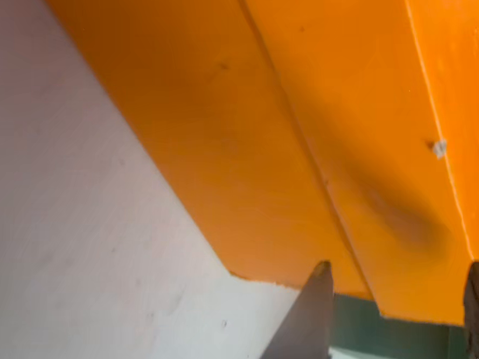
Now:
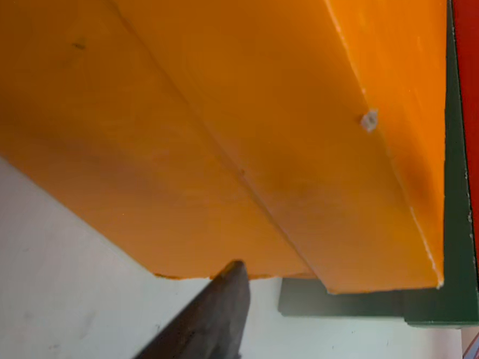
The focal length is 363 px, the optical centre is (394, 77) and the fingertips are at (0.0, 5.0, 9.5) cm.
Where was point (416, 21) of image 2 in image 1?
out of view
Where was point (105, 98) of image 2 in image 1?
[234, 109]
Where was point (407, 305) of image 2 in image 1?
[449, 356]
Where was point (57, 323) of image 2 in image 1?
[156, 295]
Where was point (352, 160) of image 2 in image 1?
[417, 185]
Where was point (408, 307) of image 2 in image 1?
[450, 358]
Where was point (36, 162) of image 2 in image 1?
[167, 156]
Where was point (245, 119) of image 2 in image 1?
[335, 137]
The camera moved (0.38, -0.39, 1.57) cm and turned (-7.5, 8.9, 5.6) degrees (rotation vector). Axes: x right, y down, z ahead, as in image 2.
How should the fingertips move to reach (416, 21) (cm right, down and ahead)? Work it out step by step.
Same point in image 1: out of view, so can't triangulate
Depth by eye ≈ 13.3 cm
Right of the camera ≈ 0.8 cm
Down from the camera ≈ -1.9 cm
From the fingertips = (right, down, depth) - fingertips = (0.8, -1.9, 13.3) - (0.0, 5.0, 9.5) = (0.8, -6.9, 3.8) cm
Would the fingertips close on that exact spot? no
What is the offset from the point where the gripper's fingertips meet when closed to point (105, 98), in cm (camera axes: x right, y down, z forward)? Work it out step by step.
Same point in image 1: (234, 109)
Lens distortion: small
With the camera's turn undone = (234, 109) rotated by (7.5, -8.9, -5.6) degrees = (164, 82)
Disparity in x = 164 - 105 = 59 px
Pixels from centre = 164 - 394 = -230 px
Depth = (focal length · move right - pixels from centre · move ahead) / disparity = (363 · 0.38 - (-230) · 1.57) / 59 = (137.94 - (-361.1)) / 59 = 499.04 / 59 = 8.5 cm
Right of the camera = (x - centre x) · depth / focal length = (105 - 394) · 8.5 / 363 = -6.8 cm
Down from the camera = (y - centre y) · depth / focal length = (98 - 77) · 8.5 / 363 = 0.5 cm
From the fingertips = (right, down, depth) - fingertips = (-6.8, 0.5, 8.5) - (0.0, 5.0, 9.5) = (-6.8, -4.5, -1.0) cm
Would the fingertips close on that exact spot? no
